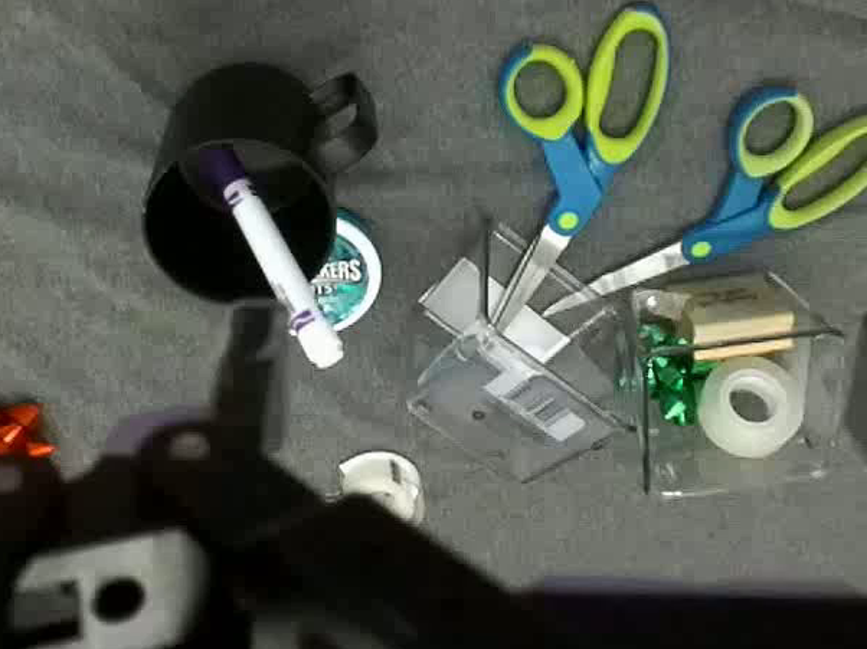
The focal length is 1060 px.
Side to side, the width of the tape roll at pixel x=751, y=441 is about 56 millimeters.
Between the black mug and the tape roll at pixel x=751, y=441, the one closer to the camera is the black mug.
The Euclidean distance from the black mug at pixel x=297, y=131 to the tape roll at pixel x=751, y=441 measures 299 millimeters.
